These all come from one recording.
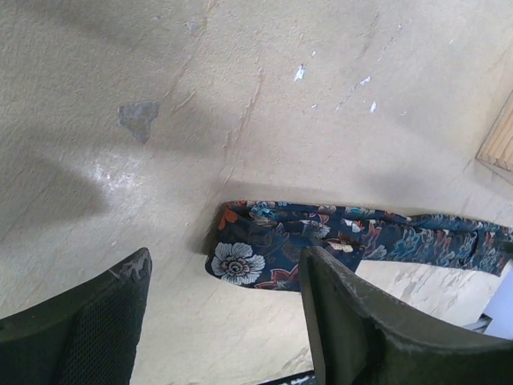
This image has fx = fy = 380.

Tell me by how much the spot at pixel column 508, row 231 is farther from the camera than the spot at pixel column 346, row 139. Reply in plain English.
Something like 11.9 inches.
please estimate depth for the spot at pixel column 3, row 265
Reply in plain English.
5.6 inches from the camera.
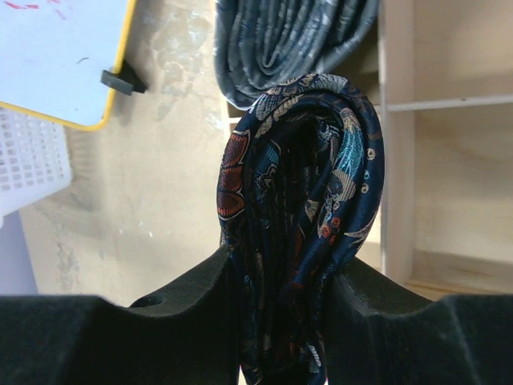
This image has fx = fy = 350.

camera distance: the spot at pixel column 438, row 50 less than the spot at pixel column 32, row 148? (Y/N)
Y.
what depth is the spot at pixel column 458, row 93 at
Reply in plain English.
I'd estimate 7.1 inches.
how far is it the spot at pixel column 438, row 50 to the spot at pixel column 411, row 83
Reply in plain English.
It comes to 0.9 inches.
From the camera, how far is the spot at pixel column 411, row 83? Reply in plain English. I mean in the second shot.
Looks like 7.5 inches.
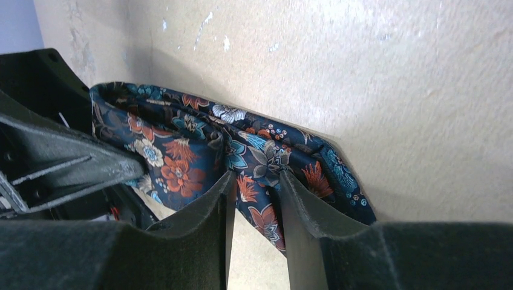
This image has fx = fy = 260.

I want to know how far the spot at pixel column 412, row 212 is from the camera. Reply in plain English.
4.4 inches from the camera.
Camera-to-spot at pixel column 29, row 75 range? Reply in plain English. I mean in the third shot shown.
7.7 inches from the camera.
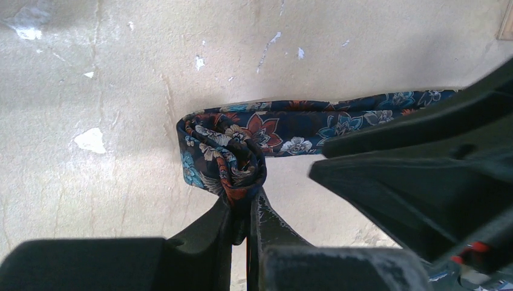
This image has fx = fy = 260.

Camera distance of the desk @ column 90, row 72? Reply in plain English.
5.9 inches, roughly.
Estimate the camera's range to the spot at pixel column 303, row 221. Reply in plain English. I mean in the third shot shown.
Close to 3.1 inches.
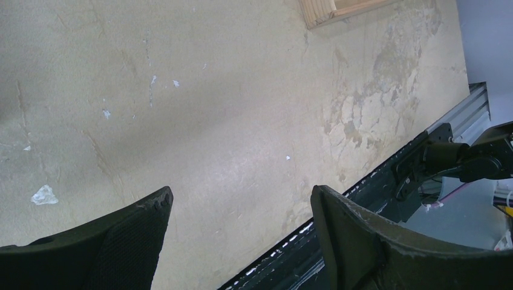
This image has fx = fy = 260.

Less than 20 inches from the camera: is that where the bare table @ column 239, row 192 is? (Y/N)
Y.
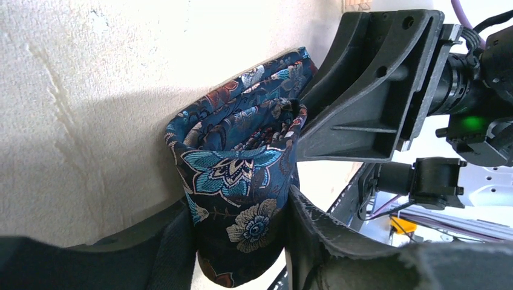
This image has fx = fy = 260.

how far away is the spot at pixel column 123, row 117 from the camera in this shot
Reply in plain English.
The camera is 4.4 inches from the spot at pixel column 123, row 117.
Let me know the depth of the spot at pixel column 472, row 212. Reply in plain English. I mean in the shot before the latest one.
24.2 inches.
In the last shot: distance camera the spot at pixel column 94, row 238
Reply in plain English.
Approximately 4.3 inches.
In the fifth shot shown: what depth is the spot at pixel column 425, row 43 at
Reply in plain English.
The depth is 19.5 inches.
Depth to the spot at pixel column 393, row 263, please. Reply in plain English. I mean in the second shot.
7.5 inches.
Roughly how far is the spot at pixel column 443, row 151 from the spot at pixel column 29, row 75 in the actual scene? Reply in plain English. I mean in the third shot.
They're about 10.6 inches apart.
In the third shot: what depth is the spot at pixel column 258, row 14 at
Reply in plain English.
5.4 inches from the camera.
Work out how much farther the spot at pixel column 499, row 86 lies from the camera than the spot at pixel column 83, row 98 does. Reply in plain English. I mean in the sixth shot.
by 3.8 inches
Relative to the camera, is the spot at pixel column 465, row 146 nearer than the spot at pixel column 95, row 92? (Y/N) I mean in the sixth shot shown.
N.
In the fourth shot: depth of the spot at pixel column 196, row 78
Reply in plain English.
It's roughly 6.7 inches from the lens.
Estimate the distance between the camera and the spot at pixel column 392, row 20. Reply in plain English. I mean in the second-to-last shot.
That's 17.3 inches.
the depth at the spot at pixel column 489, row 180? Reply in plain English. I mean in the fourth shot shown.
I'd estimate 4.1 inches.
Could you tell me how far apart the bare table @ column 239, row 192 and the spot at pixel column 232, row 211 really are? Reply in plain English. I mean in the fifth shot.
~0.9 inches
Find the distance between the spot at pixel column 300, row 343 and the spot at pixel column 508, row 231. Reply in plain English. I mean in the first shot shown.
That's roughly 15.5 inches.
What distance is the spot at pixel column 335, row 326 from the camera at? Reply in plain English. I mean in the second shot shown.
Around 3.4 inches.
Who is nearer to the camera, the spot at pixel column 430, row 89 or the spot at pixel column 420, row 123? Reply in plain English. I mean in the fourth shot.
The spot at pixel column 420, row 123 is closest.
